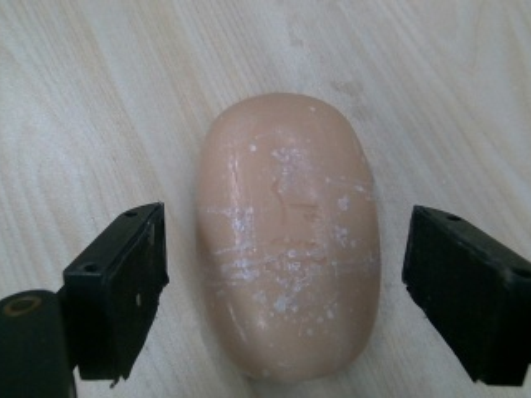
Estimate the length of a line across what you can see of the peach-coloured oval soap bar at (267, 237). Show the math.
Physical size ≈ 5.7 cm
Endpoints: (197, 243), (378, 230)
Size in the image = √((378 - 197)² + (243 - 230)²) = 181 px
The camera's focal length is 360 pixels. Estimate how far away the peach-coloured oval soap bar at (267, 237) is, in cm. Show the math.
Depth = focal length × physical size / size in the image = 360 × 5.7 / 181 = 11.3 cm
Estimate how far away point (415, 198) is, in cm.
13.6
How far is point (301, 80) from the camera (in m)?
0.140
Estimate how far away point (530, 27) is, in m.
0.145
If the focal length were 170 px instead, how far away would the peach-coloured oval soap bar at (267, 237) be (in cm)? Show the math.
Depth = focal length × physical size / size in the image = 170 × 5.7 / 181 = 5.4 cm
